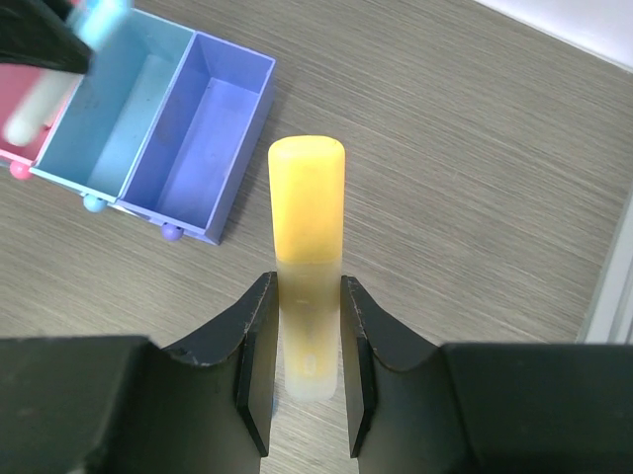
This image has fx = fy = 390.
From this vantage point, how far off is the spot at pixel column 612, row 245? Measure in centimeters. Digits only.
40.1

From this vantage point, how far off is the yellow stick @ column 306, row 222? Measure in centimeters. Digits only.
12.0

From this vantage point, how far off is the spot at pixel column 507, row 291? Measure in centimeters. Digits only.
38.5

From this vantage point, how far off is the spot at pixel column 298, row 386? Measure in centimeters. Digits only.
16.1

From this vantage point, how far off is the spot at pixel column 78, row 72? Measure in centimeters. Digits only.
20.9

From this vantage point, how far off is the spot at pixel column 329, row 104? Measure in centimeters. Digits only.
40.8

